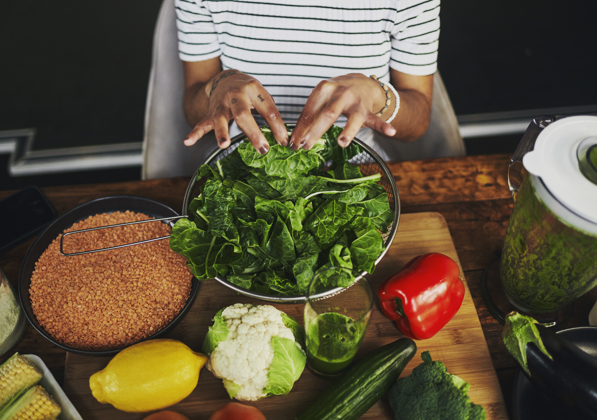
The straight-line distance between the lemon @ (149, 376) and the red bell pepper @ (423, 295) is 287 mm.
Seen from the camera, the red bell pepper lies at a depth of 500 mm.
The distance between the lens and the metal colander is 592 mm.
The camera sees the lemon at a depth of 446 mm.
